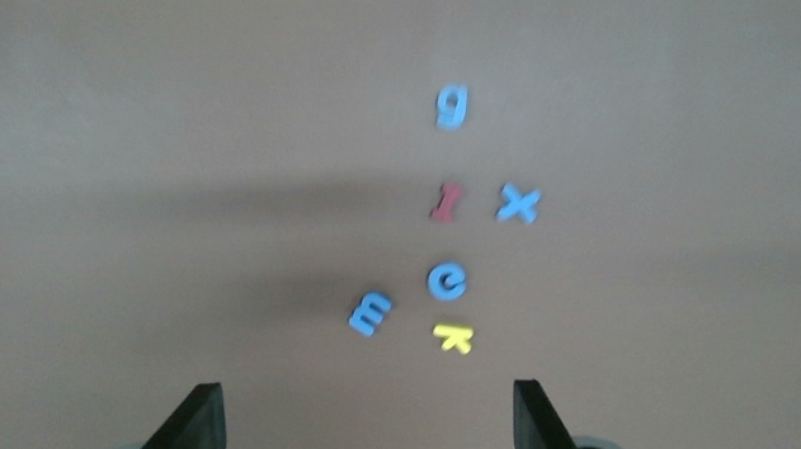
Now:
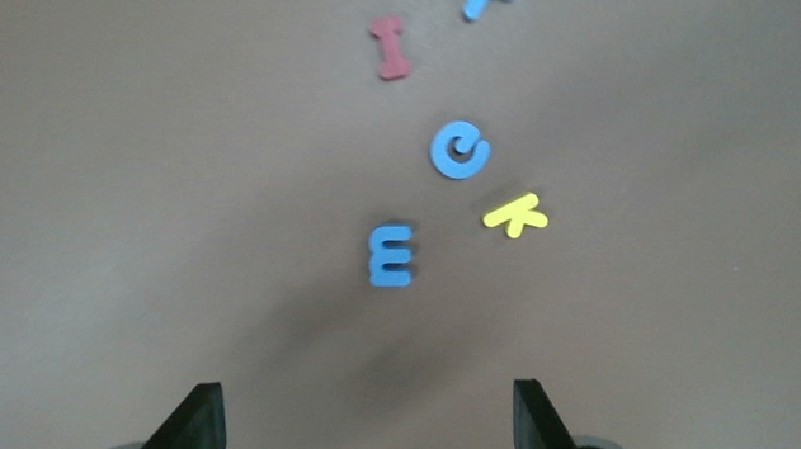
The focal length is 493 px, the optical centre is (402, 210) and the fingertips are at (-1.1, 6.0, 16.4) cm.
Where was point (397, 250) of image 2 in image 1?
[375, 313]
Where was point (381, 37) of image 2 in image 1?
[445, 194]
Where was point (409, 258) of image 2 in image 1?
[379, 321]
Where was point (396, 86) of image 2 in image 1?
[435, 225]
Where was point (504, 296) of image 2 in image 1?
[418, 376]
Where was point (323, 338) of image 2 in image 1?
[299, 334]
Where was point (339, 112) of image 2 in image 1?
[395, 218]
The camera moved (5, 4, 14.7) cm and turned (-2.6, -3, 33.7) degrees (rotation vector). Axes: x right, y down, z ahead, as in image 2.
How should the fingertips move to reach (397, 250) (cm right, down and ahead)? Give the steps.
Same point in image 1: (375, 313)
Lens distortion: small
Corrected for the turn = (375, 313) rotated by (2.6, 3, -33.7) degrees = (454, 282)
Disparity in x = 454 - 397 = 57 px
Pixels from centre = 454 - 402 = 52 px
Depth = (focal length × move right - pixels from centre × move ahead) / disparity = (493 × 5 - 52 × 14.7) / 57 = (2465 - 764.4) / 57 = 1700.6 / 57 = 29.8 cm
Right of the camera = (x - centre x) × depth / focal length = (397 - 402) × 29.8 / 493 = -0.3 cm
Down from the camera = (y - centre y) × depth / focal length = (250 - 210) × 29.8 / 493 = 2.4 cm
Offset = (right, down, depth) - fingertips = (-0.3, 2.4, 29.8) - (-1.1, 6.0, 16.4) = (0.8, -3.6, 13.4) cm
Between the fingers? no
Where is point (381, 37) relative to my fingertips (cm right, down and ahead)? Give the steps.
Same point in image 1: (445, 194)
Lens distortion: small
Corrected for the turn = (445, 194) rotated by (2.6, 3, -33.7) degrees = (447, 144)
Disparity in y = 144 - 37 = 107 px
Pixels from centre = 144 - 210 = -66 px
Depth = (focal length × move down - pixels from centre × move ahead) / disparity = (493 × 4 - (-66) × 14.7) / 107 = (1972 - (-970.2)) / 107 = 2942.2 / 107 = 27.5 cm
Right of the camera = (x - centre x) × depth / focal length = (381 - 402) × 27.5 / 493 = -1.2 cm
Down from the camera = (y - centre y) × depth / focal length = (37 - 210) × 27.5 / 493 = -9.7 cm
Offset = (right, down, depth) - fingertips = (-1.2, -9.7, 27.5) - (-1.1, 6.0, 16.4) = (-0.1, -15.7, 11.1) cm
Between the fingers? no
